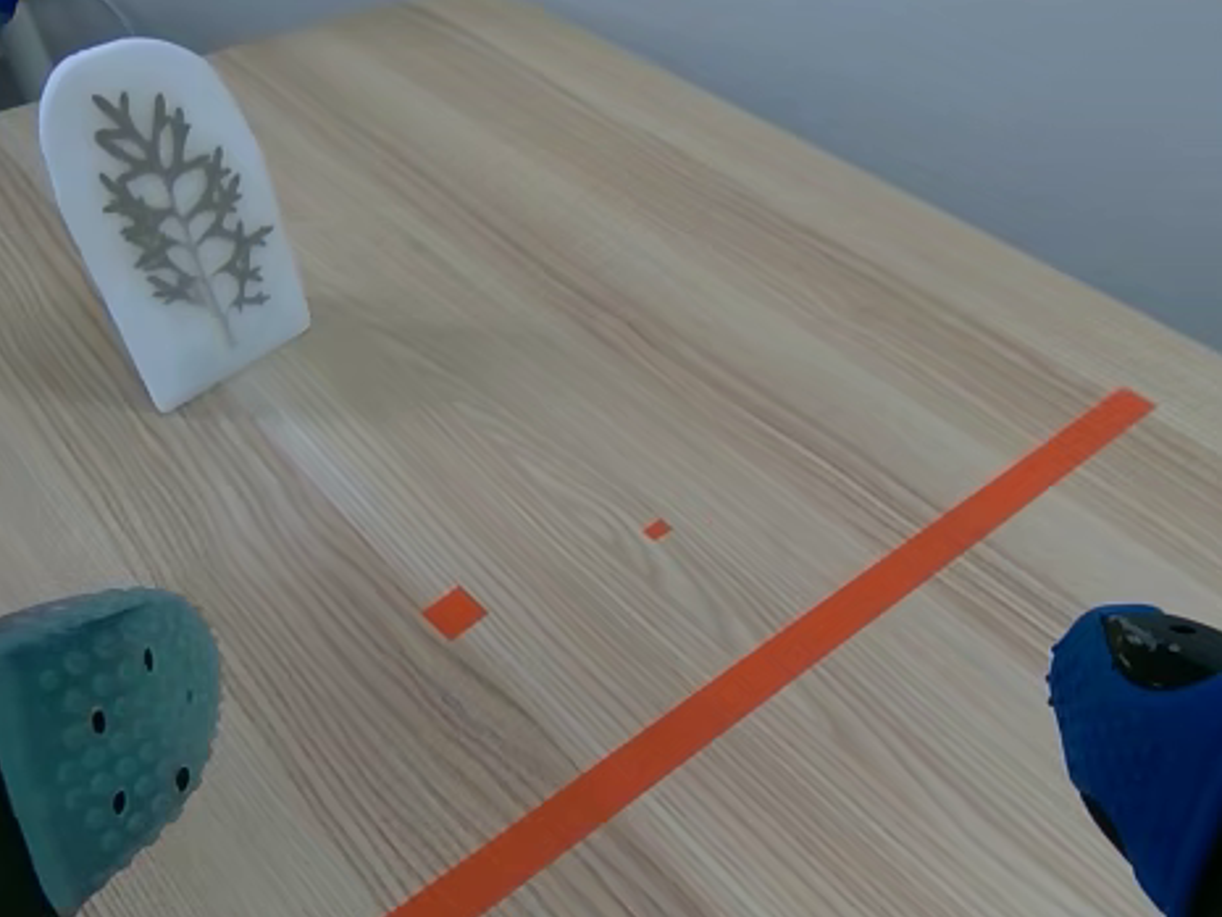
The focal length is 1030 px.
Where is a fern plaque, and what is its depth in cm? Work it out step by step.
Location: (177, 222)
Opposite edges: (98, 45), (244, 366)
Size in the image = sqrt((244 - 98)^2 + (366 - 45)^2) = 353 px
Physical size ≈ 14.3 cm
Depth = focal length * physical size / size in the image = 1030 * 14.3 / 353 = 41.7 cm
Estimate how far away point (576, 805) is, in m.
0.35
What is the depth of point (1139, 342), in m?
0.53
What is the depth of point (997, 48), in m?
0.78
